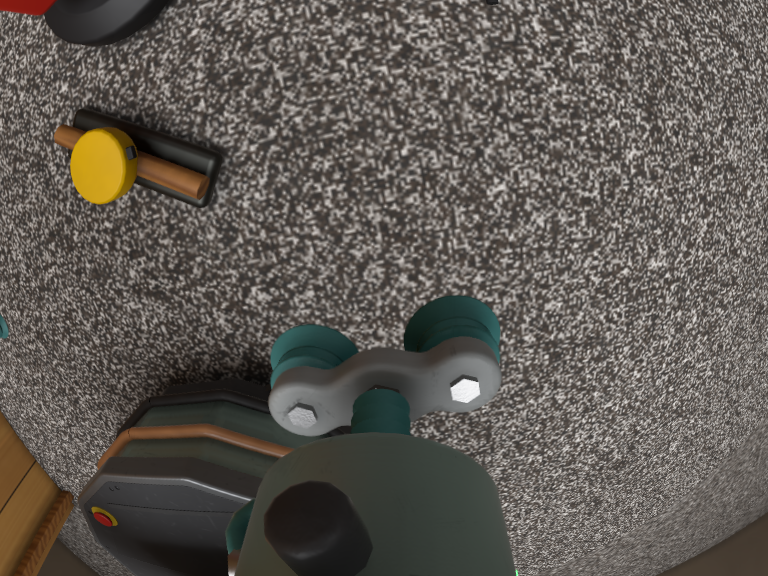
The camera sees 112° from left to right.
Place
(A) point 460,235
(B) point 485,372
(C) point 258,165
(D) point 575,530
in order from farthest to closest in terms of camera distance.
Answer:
(D) point 575,530 → (A) point 460,235 → (C) point 258,165 → (B) point 485,372

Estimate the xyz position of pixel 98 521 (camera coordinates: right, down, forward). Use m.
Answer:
(-0.457, 0.374, 0.433)

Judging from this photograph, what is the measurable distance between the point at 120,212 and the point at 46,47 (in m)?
0.322

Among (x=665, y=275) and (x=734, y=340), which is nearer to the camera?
(x=665, y=275)

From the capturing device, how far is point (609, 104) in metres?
0.443

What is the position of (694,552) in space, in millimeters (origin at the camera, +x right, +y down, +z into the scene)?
(1486, 1266, 1153)

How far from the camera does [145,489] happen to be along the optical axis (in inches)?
14.96

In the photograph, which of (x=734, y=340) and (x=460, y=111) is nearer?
(x=460, y=111)

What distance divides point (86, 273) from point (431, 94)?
0.608 meters

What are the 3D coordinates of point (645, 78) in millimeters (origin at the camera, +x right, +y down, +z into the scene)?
(378, -303, 423)

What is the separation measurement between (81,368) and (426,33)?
836 mm

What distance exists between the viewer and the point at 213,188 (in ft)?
1.549

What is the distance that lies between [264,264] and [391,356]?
462mm

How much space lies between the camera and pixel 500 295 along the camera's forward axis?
1.840 ft

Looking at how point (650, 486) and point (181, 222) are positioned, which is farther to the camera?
point (650, 486)

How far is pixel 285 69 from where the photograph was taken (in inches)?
16.83

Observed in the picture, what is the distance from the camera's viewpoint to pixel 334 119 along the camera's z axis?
457mm

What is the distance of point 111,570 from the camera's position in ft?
3.508

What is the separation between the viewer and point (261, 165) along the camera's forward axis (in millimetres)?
478

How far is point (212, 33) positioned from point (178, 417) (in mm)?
528

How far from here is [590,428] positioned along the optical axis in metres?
0.690

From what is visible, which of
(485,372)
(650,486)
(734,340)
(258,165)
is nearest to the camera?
(485,372)

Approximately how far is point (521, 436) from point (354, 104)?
63.9 cm
